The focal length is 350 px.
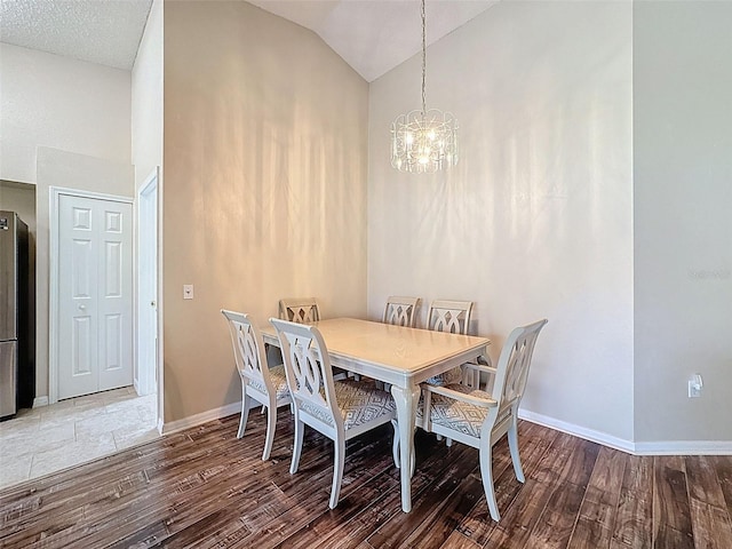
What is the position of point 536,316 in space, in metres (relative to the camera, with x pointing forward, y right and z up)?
(2.85, 1.40, -0.34)

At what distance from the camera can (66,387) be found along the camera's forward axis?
3.38m

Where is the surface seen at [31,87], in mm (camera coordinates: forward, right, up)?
(3463, -3332, 1863)

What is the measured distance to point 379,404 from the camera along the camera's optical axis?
2.14 metres

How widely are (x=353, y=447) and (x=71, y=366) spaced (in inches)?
117

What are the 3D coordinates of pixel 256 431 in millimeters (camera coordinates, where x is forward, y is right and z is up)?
(2727, -857, -1233)

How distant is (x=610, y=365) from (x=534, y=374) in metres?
0.55

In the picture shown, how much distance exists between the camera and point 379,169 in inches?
161

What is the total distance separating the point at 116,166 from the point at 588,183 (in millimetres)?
4430

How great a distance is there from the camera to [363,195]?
4148 millimetres

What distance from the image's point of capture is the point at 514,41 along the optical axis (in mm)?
2959

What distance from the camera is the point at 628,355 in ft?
8.02

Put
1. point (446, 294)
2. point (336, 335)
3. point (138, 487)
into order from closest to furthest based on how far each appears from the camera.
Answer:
point (138, 487), point (336, 335), point (446, 294)

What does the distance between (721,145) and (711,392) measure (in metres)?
1.67

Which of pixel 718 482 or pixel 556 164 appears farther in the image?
pixel 556 164

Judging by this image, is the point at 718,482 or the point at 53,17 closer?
the point at 718,482

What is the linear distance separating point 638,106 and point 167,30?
11.4 ft

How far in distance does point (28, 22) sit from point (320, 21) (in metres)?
2.62

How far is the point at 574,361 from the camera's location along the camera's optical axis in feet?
8.79

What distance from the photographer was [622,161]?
2.43m

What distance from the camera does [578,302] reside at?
8.67ft

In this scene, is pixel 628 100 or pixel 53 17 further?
pixel 53 17

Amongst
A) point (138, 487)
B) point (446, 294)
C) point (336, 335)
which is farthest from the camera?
point (446, 294)
